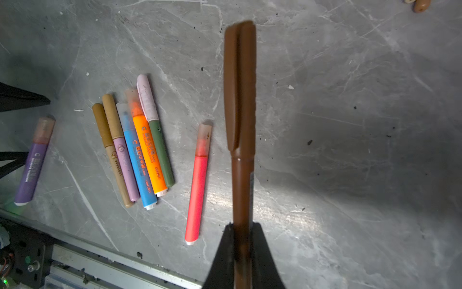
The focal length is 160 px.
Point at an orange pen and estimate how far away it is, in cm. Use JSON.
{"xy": [142, 125], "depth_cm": 20.2}
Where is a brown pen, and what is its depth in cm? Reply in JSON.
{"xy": [98, 109], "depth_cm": 21.9}
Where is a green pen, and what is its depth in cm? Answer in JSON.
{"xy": [146, 99], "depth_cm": 20.3}
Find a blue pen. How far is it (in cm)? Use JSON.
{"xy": [142, 176], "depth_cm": 20.1}
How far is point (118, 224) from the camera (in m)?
0.22
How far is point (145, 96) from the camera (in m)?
0.20
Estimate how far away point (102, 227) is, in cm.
22.9
